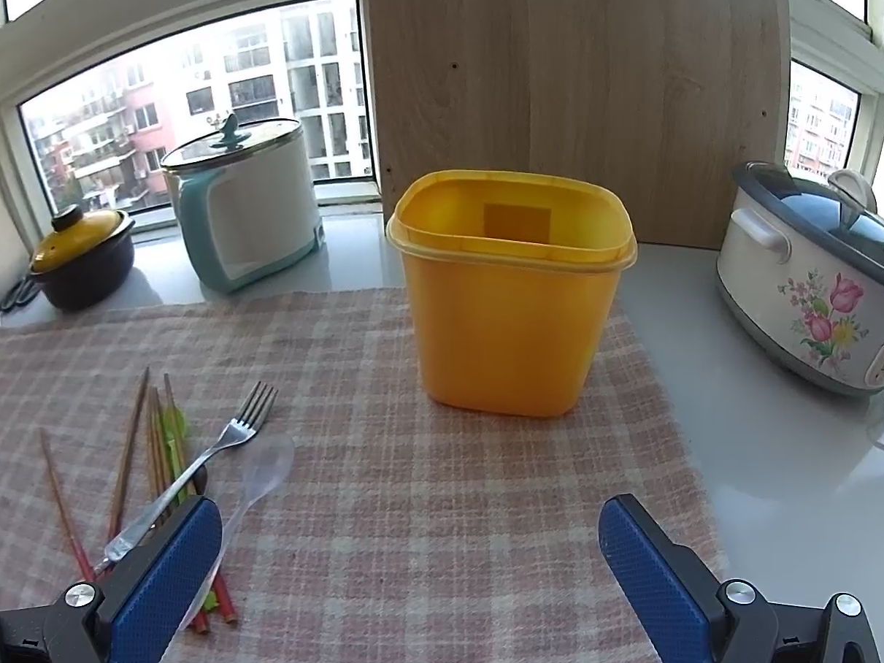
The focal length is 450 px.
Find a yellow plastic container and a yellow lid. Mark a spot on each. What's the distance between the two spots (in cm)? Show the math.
Yellow plastic container: pixel (514, 262), depth ~ 21.7 cm
Yellow lid: pixel (77, 232), depth ~ 44.0 cm
Difference in the image plane ~ 49.7 cm
Depth difference = 44.0 - 21.7 = 22.3 cm
Straight-line distance = sqrt(difference in the image plane**2 + depth difference**2) = sqrt(49.7**2 + 22.3**2) = 54.5 cm
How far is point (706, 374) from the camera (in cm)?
33.8
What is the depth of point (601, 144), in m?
0.444
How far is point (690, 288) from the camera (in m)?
0.434
